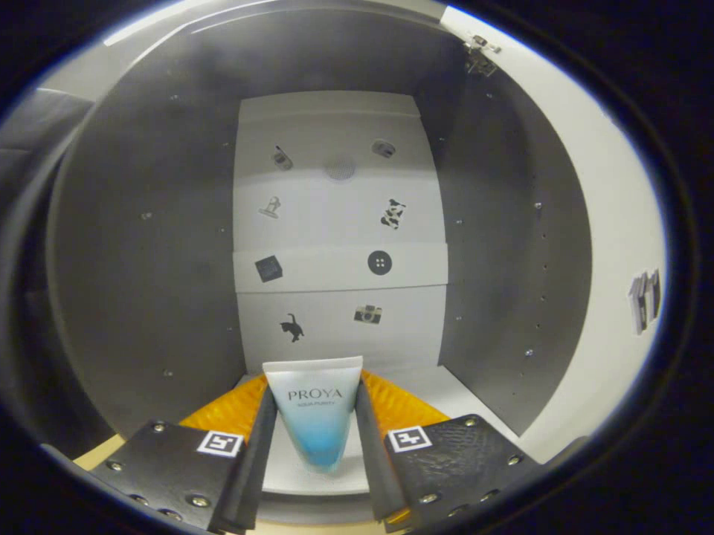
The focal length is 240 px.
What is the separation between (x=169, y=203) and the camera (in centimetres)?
16.9

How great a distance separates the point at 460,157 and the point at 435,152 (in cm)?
8.7

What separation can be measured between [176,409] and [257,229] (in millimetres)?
303

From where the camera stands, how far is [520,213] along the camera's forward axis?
20.1 centimetres

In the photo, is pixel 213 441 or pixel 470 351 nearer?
pixel 213 441

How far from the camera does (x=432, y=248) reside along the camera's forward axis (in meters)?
0.386

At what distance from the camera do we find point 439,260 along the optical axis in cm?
38.7

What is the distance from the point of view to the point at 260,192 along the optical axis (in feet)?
1.135

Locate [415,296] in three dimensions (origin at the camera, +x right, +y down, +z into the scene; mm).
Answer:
(95, 52, 383)

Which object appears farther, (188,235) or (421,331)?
(421,331)

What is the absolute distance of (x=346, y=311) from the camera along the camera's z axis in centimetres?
36.8

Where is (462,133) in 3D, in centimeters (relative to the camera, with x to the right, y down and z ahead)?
(15.6, -21.1, 26.6)

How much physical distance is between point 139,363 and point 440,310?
1.344 ft

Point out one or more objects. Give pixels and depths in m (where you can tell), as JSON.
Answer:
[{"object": "white-to-blue cosmetic tube", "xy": [316, 412], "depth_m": 0.108}, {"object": "open door", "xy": [608, 223]}, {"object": "sticker", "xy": [645, 301]}, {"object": "open cabinet", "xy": [146, 223], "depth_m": 0.139}, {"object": "hinge", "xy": [480, 56]}]

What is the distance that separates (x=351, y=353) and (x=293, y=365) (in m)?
0.278

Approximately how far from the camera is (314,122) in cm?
35.6

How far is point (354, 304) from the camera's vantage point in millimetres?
370

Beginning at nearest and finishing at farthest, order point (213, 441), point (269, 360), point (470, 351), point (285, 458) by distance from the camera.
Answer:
1. point (213, 441)
2. point (285, 458)
3. point (470, 351)
4. point (269, 360)
